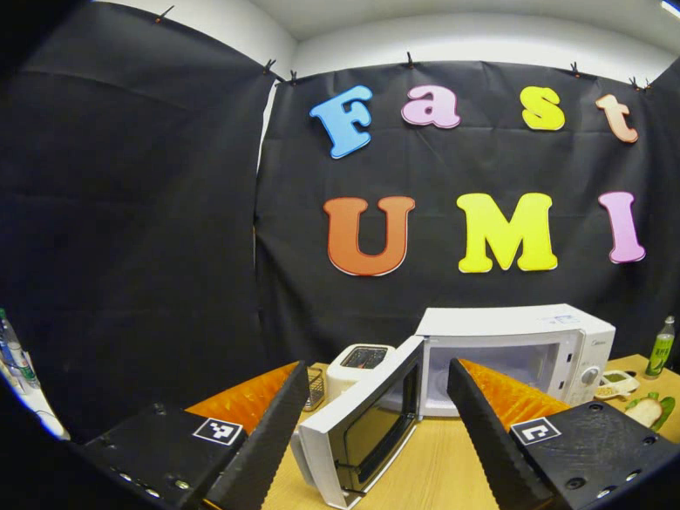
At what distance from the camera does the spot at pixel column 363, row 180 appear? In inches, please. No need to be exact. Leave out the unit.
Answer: 39
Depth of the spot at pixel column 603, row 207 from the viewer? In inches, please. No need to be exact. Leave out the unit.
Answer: 25
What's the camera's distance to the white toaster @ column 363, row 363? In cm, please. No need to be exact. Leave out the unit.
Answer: 55
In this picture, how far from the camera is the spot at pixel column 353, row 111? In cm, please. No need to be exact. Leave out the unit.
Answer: 102
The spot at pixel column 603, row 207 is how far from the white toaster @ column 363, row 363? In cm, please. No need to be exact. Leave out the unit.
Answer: 99
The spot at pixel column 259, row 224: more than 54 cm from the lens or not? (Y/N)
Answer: Y
